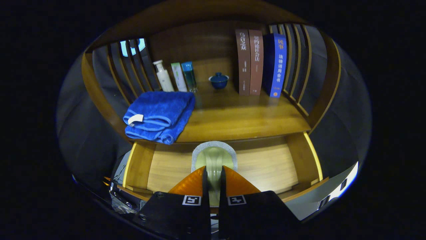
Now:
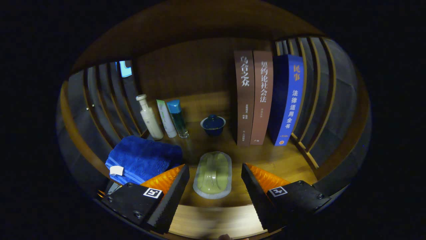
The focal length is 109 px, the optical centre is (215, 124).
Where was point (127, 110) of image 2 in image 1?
[144, 75]
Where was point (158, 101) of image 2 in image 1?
[172, 64]
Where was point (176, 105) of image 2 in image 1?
[189, 65]
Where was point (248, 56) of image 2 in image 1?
[244, 32]
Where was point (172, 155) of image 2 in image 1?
[188, 97]
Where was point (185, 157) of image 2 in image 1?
[197, 105]
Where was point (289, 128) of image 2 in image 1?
[279, 81]
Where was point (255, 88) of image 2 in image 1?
[251, 51]
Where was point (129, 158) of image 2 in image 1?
[148, 107]
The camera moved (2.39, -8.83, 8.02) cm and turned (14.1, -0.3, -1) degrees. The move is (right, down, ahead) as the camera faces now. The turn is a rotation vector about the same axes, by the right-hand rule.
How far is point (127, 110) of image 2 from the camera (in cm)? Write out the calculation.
Same point in image 1: (144, 75)
Lens distortion: too large to triangulate
Estimated depth ≈ 28.1 cm
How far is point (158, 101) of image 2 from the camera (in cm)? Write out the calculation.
Same point in image 1: (172, 64)
Lens distortion: too large to triangulate
Estimated depth ≈ 29.2 cm
